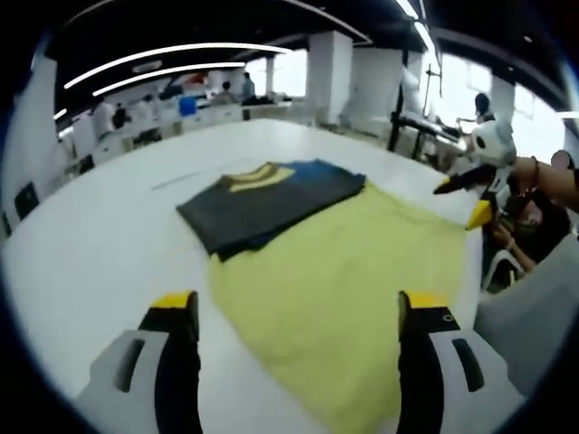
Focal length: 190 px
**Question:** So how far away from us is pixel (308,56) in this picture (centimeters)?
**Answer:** 339.2

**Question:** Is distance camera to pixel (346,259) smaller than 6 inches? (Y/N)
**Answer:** N

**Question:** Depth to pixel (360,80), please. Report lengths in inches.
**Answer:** 141.3

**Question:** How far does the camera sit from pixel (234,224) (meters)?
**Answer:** 0.259

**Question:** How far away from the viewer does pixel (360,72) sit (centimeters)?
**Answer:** 348.4

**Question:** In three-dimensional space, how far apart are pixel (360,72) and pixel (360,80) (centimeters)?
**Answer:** 22.4

